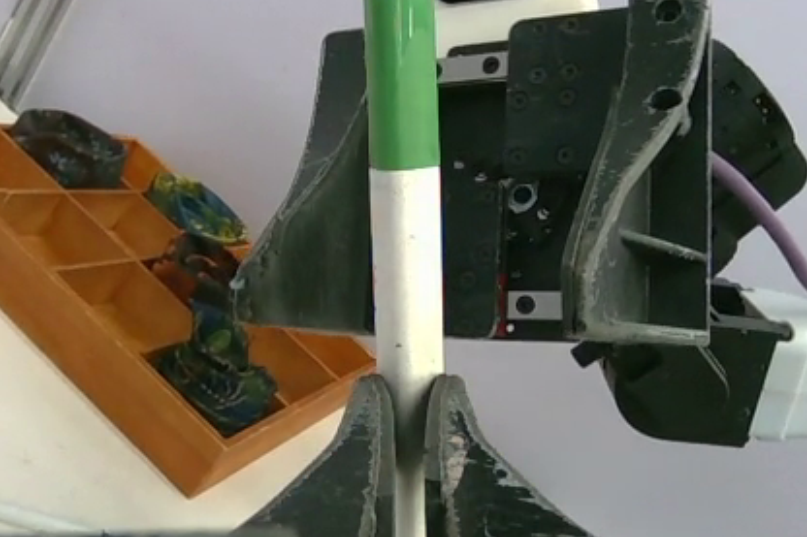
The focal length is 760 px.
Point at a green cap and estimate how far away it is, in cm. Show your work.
Pixel: (400, 24)
Edge pixels: (368, 78), (436, 76)
Apparent span = sqrt((436 - 368)^2 + (78 - 76)^2) = 68 px
Physical span: about 1.1 cm
Depth = focal length * physical span / apparent span = 760 * 1.1 / 68 = 12.3 cm
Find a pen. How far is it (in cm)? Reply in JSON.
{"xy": [8, 514], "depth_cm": 38.9}
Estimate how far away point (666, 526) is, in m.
0.721
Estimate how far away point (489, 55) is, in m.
0.247
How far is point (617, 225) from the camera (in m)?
0.181
